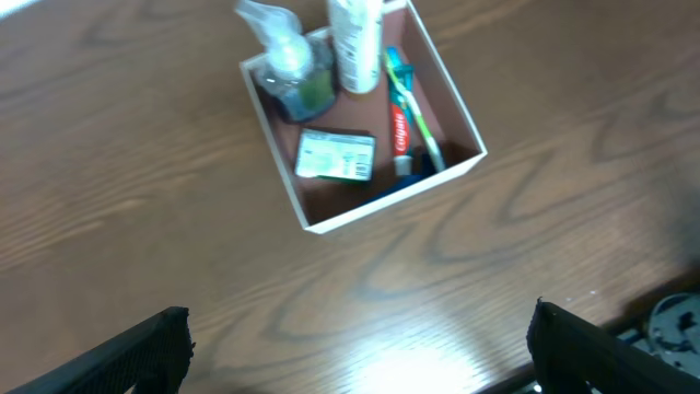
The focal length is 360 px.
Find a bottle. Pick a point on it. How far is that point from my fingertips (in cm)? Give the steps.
Where the fingertips would meet: at (349, 323), depth ≈ 9.5 cm
Bottle: at (356, 15), depth ≈ 29.0 cm
Forward = object depth - fingertip depth = 29.0 - 9.5 = 19.5 cm
Right of the fingertips ≈ 0.3 cm
Down from the fingertips ≈ -18.3 cm
Total distance = sqrt(forward^2 + right^2 + down^2) = sqrt(19.5^2 + 0.3^2 + (-18.3)^2) = 26.7 cm
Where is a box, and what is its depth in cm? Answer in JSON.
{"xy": [329, 203], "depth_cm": 43.2}
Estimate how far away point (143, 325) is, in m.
0.079
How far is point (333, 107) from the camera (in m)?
0.451
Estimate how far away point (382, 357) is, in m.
0.405
